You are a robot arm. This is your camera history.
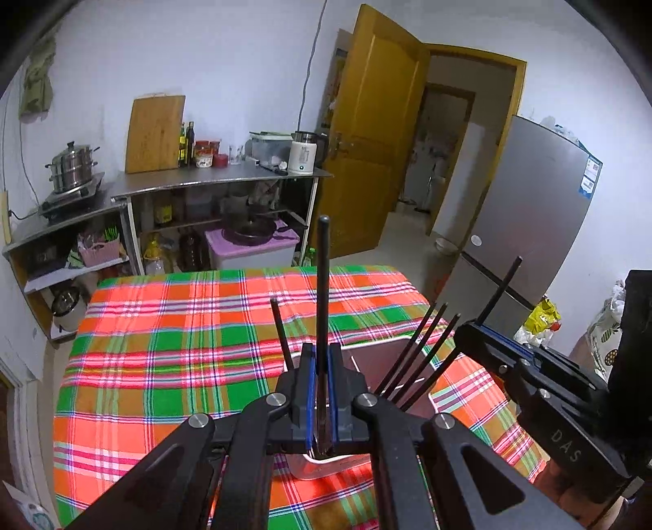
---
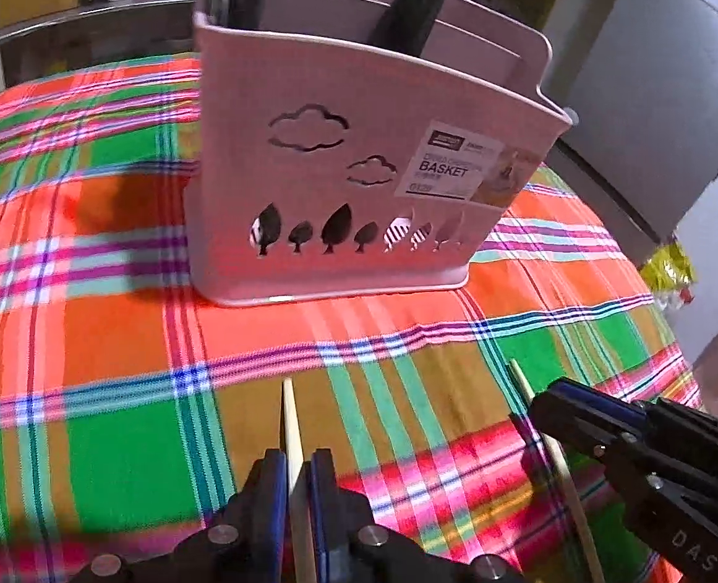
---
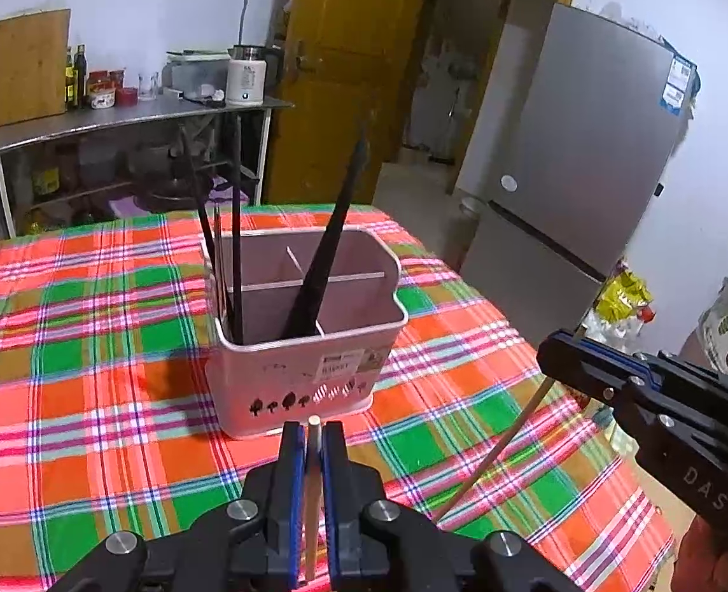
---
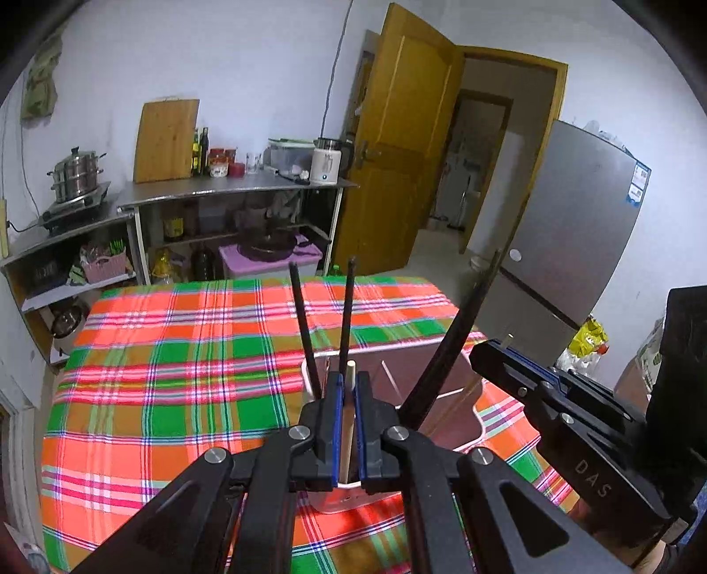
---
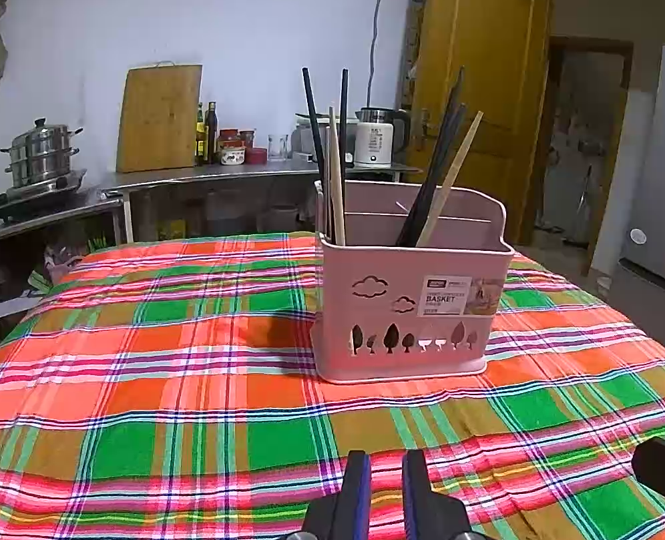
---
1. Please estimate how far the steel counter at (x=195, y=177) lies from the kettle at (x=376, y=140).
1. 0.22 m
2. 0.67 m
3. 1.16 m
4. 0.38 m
2.
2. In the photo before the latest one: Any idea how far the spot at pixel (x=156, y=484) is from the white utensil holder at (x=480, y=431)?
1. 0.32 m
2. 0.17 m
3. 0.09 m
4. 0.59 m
1.
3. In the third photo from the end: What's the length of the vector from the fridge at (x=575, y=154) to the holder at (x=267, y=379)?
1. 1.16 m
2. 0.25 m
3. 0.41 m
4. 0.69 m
1.
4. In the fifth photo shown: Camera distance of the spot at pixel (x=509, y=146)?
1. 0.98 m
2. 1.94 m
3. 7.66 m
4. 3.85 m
2.
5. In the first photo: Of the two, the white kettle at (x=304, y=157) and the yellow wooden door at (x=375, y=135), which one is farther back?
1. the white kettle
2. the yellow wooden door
2.
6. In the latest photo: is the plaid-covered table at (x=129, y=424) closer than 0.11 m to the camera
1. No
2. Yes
1.
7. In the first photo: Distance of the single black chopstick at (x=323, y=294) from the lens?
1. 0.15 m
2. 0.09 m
2.
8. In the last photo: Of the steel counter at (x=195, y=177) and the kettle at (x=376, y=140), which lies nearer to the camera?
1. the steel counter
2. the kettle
1.
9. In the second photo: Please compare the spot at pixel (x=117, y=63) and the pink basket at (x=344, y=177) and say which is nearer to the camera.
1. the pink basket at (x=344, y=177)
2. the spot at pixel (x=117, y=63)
1.
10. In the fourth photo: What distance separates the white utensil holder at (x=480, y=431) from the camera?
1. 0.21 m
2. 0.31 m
1.
